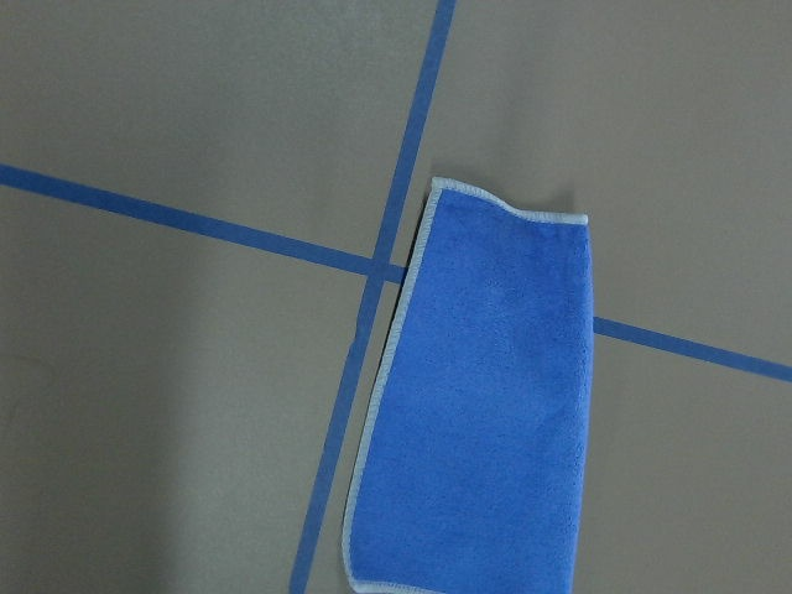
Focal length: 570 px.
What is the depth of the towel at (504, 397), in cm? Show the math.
Real size: about 13.4 cm
Opposite edges: (375, 382), (587, 407)
Size in pixels = sqrt((587 - 375)^2 + (407 - 382)^2) = 213 px
Depth = focal length * real size / size in pixels = 570 * 13.4 / 213 = 35.9 cm
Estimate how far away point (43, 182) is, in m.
0.291
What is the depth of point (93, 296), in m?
0.300
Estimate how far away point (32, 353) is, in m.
0.297
